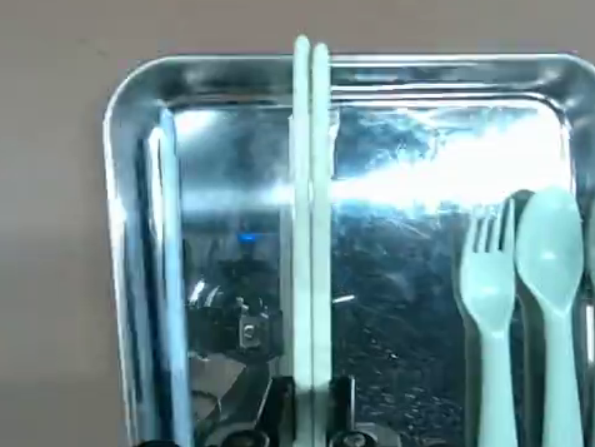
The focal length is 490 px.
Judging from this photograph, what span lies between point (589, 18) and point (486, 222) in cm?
10.6

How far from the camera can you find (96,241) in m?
0.199

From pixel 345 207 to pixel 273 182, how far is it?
31 mm

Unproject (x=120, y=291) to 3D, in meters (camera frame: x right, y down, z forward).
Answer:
(-0.065, 0.025, 0.183)

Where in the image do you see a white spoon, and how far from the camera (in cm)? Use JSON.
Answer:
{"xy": [549, 264], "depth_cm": 19.0}

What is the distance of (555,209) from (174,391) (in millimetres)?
171

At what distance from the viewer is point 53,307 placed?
0.649 ft

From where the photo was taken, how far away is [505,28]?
8.18 inches

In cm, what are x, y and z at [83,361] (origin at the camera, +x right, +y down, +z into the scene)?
(-8.5, 5.5, 19.8)

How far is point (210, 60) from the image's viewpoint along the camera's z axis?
0.188 meters

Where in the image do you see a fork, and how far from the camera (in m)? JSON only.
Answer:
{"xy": [488, 282], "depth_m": 0.192}

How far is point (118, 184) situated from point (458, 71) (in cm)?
14.0

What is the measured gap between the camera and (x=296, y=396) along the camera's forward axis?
0.153 m

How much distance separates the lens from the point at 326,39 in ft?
0.670

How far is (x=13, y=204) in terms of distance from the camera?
7.78 inches

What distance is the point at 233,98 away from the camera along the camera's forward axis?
20.0cm
